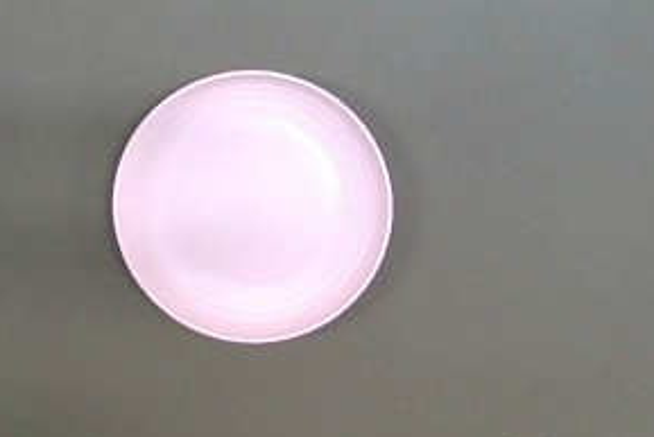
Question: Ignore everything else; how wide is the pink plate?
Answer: Approximately 19.6 centimeters.

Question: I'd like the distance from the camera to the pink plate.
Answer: Approximately 63.4 centimeters.

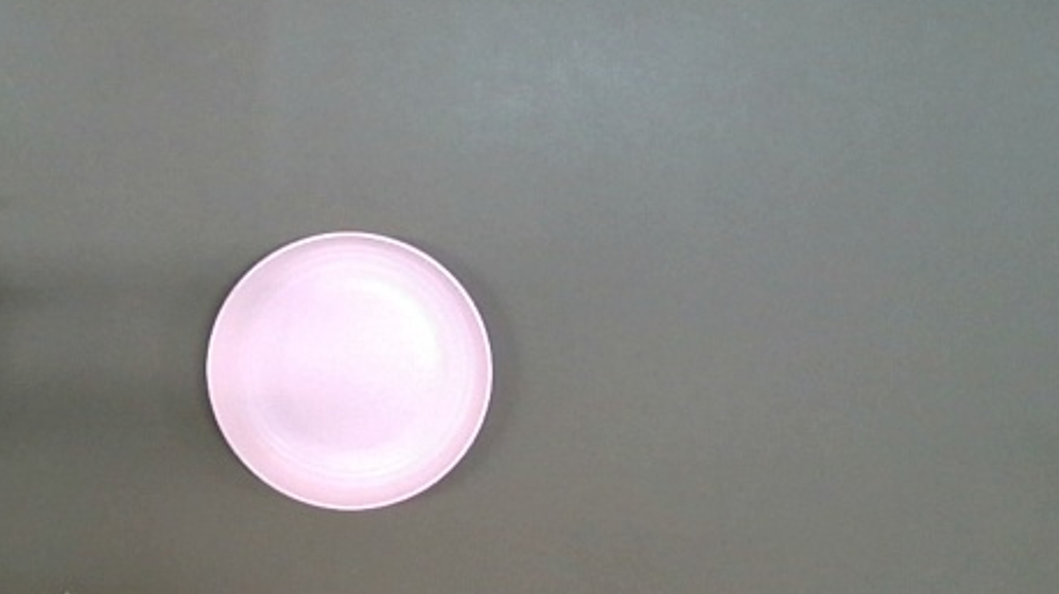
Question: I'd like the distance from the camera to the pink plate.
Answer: Approximately 63.5 centimeters.

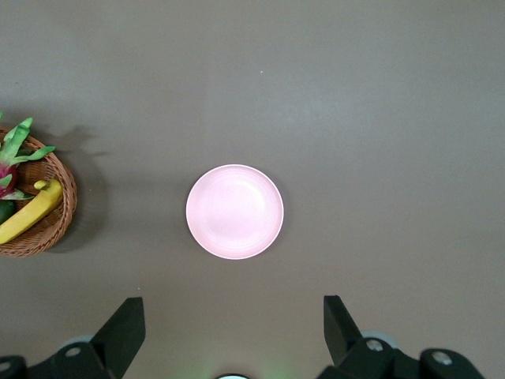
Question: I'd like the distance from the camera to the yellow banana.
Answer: Approximately 57.1 centimeters.

